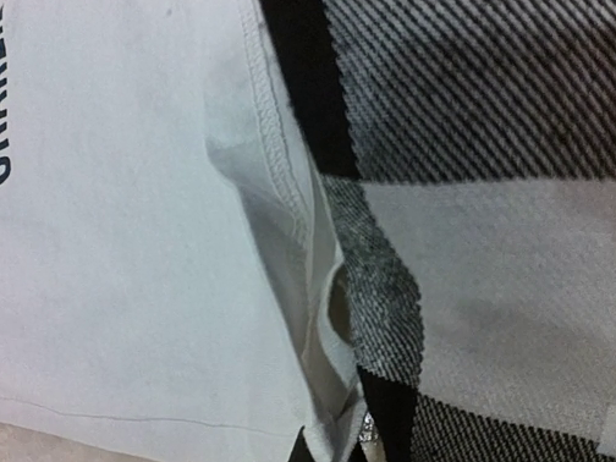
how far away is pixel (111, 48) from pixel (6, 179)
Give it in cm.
8.7 cm
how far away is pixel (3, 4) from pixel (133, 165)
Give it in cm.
15.0 cm
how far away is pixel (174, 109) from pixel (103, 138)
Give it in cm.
3.7 cm
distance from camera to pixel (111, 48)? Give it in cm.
15.8 cm
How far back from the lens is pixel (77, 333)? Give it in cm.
16.5 cm
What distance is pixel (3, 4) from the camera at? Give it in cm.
17.2 cm
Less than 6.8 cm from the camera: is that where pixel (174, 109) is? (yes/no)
no
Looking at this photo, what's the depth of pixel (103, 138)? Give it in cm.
16.0 cm
